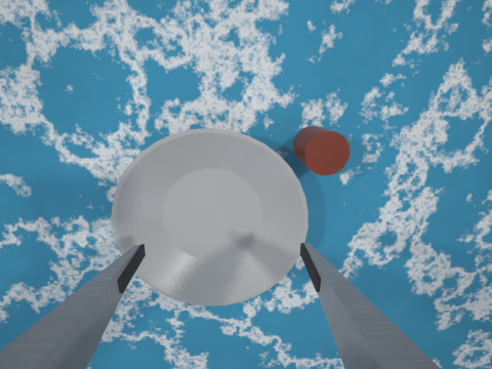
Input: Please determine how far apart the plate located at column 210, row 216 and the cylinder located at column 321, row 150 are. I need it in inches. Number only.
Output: 4.0
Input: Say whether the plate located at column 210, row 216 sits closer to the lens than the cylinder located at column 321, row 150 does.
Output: no
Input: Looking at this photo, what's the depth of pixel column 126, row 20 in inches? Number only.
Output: 6.9
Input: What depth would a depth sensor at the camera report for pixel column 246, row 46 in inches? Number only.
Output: 7.2
